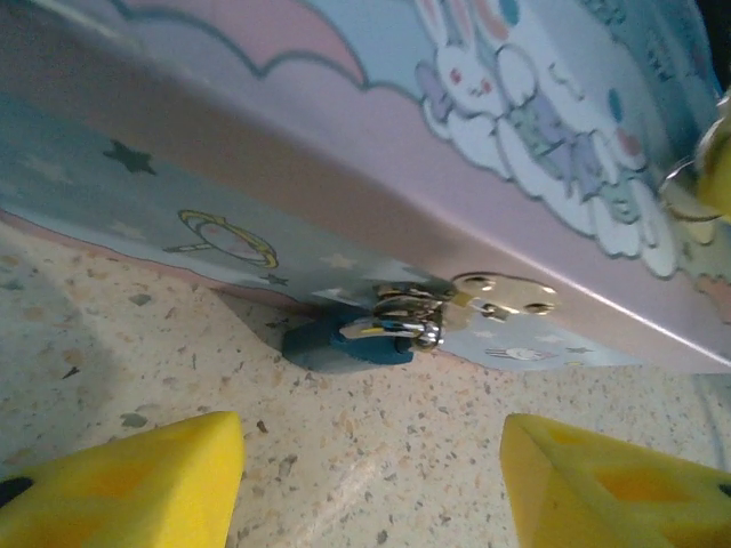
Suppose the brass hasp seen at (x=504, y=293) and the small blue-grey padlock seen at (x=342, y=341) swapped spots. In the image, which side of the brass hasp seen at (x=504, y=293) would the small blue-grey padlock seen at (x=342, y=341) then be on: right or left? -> right
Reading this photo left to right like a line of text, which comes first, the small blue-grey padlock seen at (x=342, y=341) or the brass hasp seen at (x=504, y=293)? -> the small blue-grey padlock
